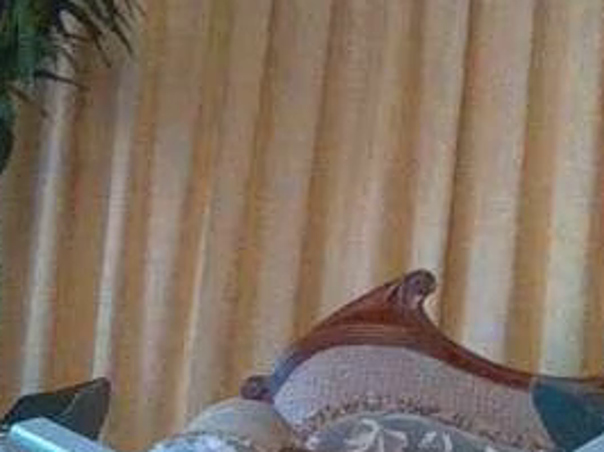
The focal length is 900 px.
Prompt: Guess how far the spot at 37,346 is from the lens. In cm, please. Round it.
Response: Approximately 245 centimetres.

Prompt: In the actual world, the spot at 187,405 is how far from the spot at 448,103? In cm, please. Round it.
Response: Straight line: 107 centimetres.

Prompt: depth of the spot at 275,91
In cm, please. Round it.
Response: 240 centimetres from the camera.

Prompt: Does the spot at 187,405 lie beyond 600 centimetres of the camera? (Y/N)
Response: N.

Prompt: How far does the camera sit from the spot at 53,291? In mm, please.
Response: Depth: 2445 millimetres.

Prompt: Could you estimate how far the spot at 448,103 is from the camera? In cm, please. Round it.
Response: It's about 233 centimetres away.

